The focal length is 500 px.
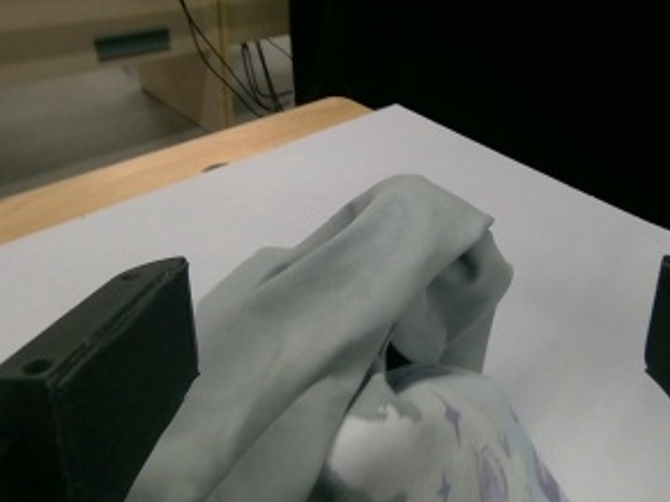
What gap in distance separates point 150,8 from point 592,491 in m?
1.571

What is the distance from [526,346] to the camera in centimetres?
34.0

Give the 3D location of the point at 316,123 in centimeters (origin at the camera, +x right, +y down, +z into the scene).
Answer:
(-2.2, -15.9, 62.6)

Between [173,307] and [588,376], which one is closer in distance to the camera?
[173,307]

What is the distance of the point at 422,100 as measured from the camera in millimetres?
1026

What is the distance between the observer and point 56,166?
59.43 inches

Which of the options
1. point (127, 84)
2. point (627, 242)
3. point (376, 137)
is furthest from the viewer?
point (127, 84)

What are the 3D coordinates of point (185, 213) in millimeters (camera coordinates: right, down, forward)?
(-127, -33, 437)

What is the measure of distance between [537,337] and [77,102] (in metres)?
1.947

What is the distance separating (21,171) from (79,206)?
122.2cm

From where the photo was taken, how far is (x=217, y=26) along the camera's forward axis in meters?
1.571

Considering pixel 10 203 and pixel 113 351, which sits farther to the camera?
pixel 10 203

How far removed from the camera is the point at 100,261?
15.08 inches

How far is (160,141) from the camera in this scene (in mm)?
1660

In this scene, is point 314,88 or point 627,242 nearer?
point 627,242

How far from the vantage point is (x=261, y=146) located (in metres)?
0.572

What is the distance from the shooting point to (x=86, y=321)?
0.066 meters

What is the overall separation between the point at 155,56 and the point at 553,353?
4.973ft

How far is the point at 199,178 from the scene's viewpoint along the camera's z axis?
1.575ft

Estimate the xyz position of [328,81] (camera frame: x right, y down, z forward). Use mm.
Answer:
(-15, -398, 1176)

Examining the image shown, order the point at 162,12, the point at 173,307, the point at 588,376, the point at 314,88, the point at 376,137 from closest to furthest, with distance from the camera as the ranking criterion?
1. the point at 173,307
2. the point at 588,376
3. the point at 376,137
4. the point at 314,88
5. the point at 162,12

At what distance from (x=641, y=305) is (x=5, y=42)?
4.926 ft

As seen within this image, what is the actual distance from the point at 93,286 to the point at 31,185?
1.263m
